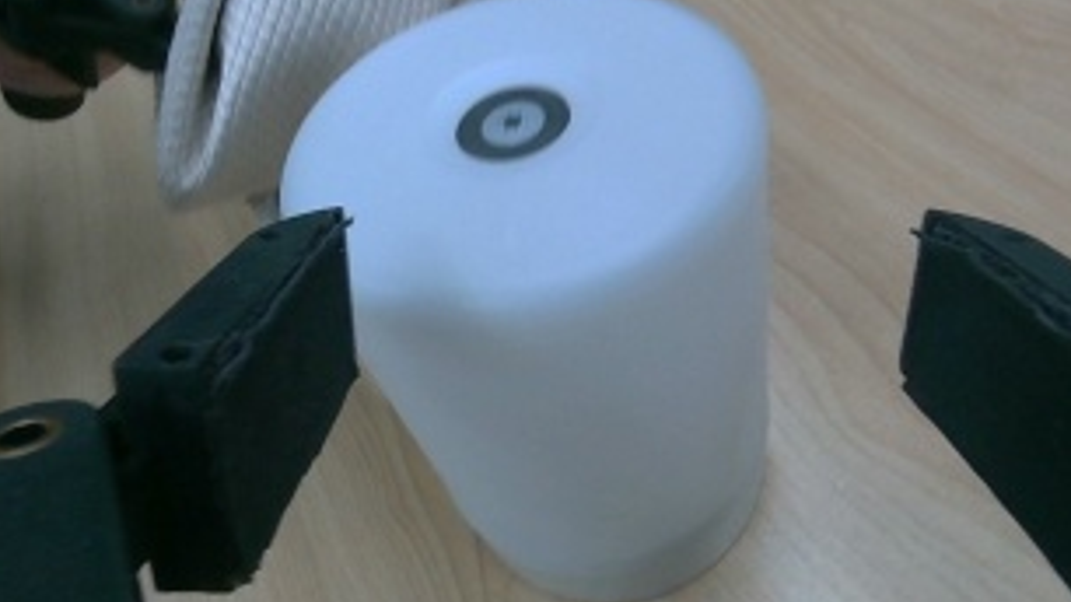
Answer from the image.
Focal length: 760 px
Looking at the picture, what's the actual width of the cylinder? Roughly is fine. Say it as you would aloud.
Three inches.
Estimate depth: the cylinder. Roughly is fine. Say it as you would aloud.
Four inches.
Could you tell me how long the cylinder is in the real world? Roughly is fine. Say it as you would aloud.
Six inches.
